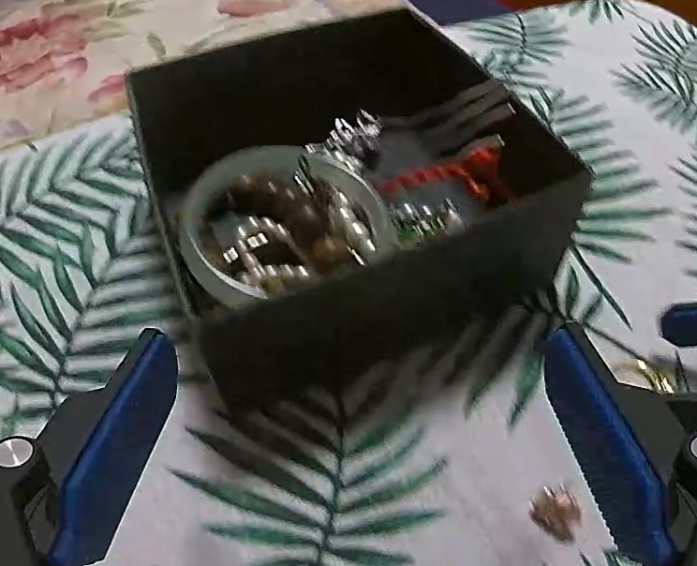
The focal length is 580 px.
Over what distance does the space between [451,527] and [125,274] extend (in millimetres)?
150

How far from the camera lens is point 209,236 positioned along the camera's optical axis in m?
0.197

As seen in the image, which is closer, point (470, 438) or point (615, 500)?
point (615, 500)

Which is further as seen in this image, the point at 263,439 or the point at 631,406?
the point at 263,439

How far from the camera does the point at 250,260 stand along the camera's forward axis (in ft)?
0.660

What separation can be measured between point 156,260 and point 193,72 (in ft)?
0.251

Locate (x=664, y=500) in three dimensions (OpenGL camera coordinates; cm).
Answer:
(4.4, -3.3, -6.9)

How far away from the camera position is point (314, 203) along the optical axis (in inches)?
8.15

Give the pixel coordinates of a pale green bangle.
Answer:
[285,235]

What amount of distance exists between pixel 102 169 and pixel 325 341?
157 millimetres

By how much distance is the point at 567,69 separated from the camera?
0.993 ft

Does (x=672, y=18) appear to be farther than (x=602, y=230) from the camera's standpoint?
Yes

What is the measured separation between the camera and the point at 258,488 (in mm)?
166

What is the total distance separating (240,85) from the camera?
0.744 ft

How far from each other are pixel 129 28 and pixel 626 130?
96.0cm

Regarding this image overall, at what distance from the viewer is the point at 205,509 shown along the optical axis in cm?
16.1

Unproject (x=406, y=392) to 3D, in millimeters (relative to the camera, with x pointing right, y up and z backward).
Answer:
(18, -36, -185)

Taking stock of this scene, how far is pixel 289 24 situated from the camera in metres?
0.921
